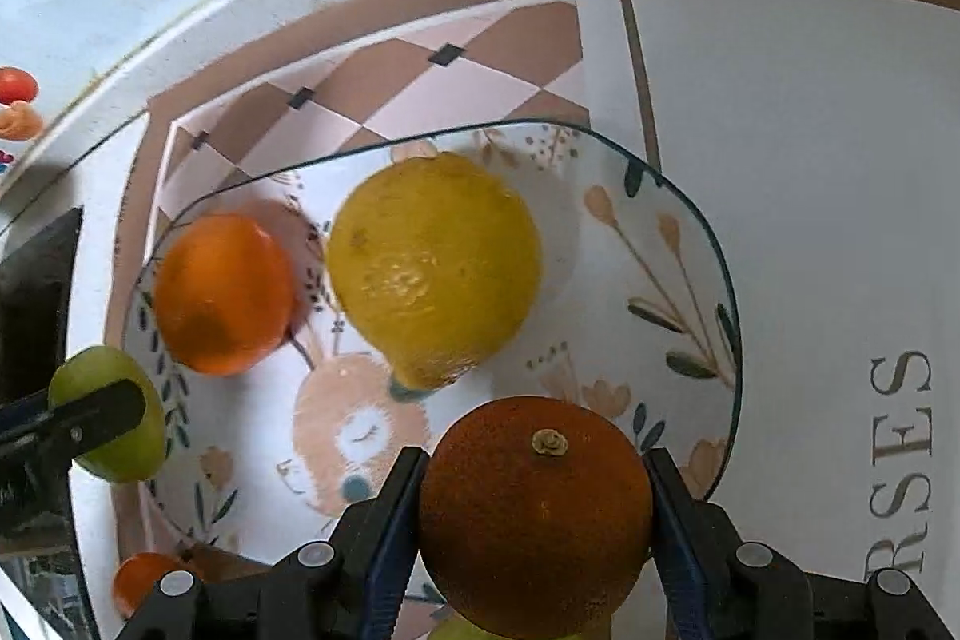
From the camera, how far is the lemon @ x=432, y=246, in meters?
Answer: Approximately 0.116 meters.
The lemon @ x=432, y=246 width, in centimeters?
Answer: Close to 5.6 centimeters.
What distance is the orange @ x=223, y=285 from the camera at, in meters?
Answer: Around 0.147 meters.
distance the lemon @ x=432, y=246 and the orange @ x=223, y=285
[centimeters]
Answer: About 8.9 centimeters, straight-line.
